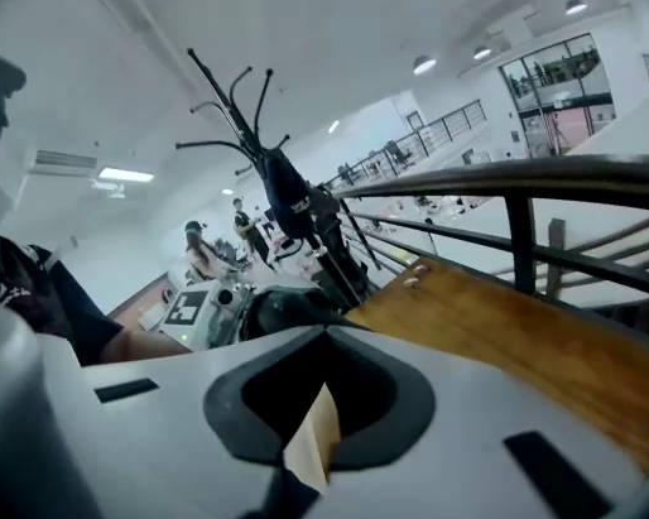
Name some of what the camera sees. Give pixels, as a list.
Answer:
- case (283, 307)

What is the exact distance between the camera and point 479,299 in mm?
417

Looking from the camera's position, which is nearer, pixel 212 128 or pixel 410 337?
pixel 410 337

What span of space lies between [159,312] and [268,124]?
167.91 inches

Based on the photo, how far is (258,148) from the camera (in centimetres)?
50.6

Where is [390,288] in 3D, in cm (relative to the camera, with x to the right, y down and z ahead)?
(23.9, 10.8, 67.1)

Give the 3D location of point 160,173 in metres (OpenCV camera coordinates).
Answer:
(-3.467, -1.691, 2.993)

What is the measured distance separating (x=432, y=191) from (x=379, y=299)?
410 mm

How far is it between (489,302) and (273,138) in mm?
4504

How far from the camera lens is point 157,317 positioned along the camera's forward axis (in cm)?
275.7

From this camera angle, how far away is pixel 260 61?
205.3 centimetres

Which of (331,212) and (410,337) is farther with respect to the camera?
(331,212)

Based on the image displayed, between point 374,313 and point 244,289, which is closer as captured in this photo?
point 244,289

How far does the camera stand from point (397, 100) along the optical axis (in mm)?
3874

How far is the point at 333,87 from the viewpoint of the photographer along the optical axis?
311.7cm

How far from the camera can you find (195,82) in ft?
5.662

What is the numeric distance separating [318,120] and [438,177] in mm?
4467

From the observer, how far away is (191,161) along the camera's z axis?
10.281 ft
